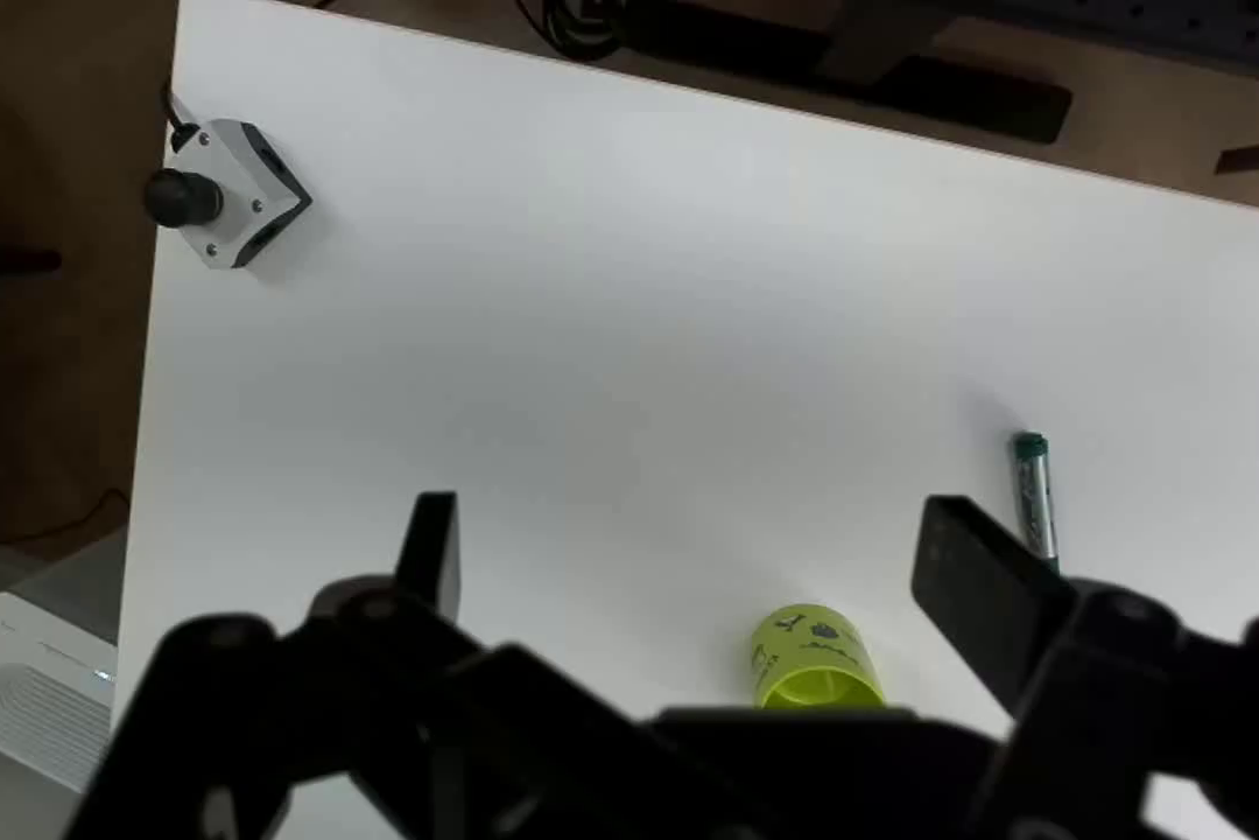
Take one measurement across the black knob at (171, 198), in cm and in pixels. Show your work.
True span ≈ 5.2 cm
Edges: (143, 198), (224, 198)
Span in pixels = 224 − 143 = 81 px
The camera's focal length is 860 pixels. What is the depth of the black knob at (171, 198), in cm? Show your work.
Distance from the camera = focal length × true span ÷ span in pixels = 860 × 5.2 ÷ 81 = 55.2 cm
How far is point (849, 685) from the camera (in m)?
0.588
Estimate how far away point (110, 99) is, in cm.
155.2
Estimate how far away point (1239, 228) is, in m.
0.535
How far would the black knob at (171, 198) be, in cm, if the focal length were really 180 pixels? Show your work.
Distance from the camera = focal length × true span ÷ span in pixels = 180 × 5.2 ÷ 81 = 11.6 cm
